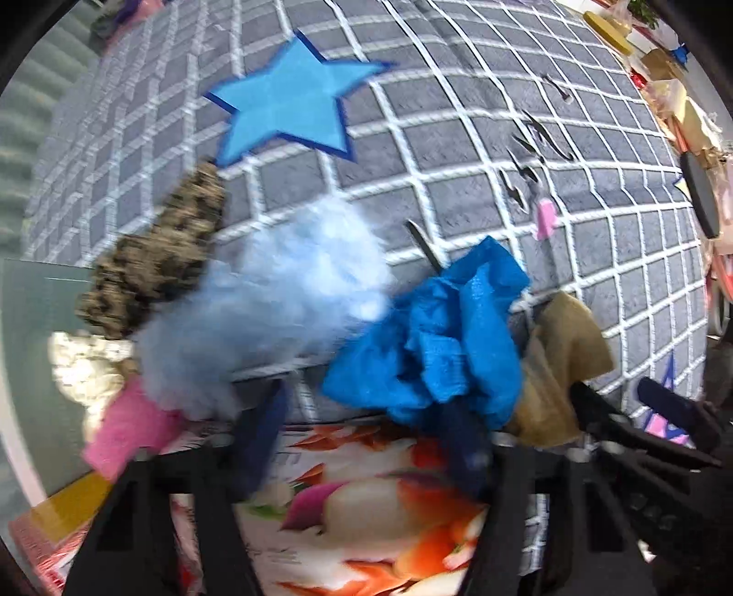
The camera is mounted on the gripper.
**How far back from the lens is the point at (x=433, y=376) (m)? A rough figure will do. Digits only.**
0.09

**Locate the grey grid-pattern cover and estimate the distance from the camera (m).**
(x=458, y=137), 0.13 m

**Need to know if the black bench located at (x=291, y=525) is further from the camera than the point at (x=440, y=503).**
Black bench not visible.

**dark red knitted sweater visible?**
No.

